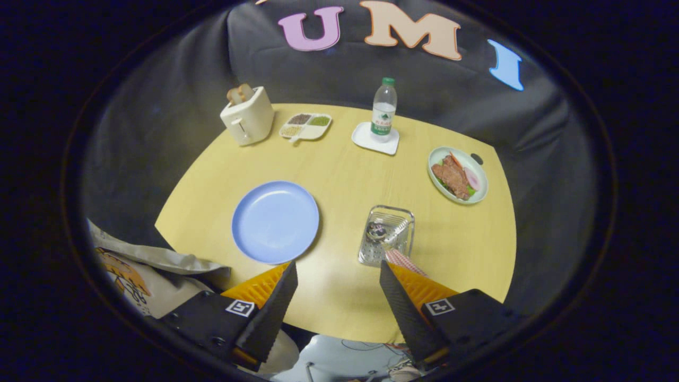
The cream toaster seen at (247,115) or the divided snack dish seen at (306,126): which one is farther away from the camera? Answer in JSON. -> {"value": "divided snack dish"}
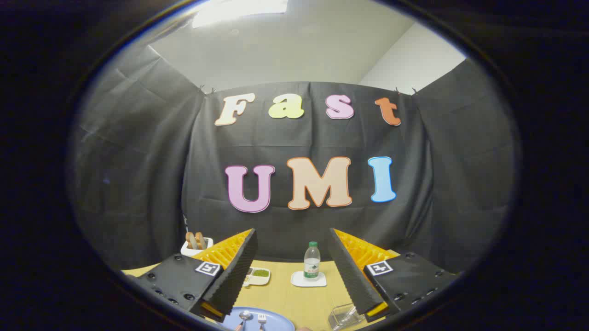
The bottle seen at (311,259) or pixel (223,191): which one is farther away from the camera? Answer in JSON. -> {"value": "pixel (223,191)"}
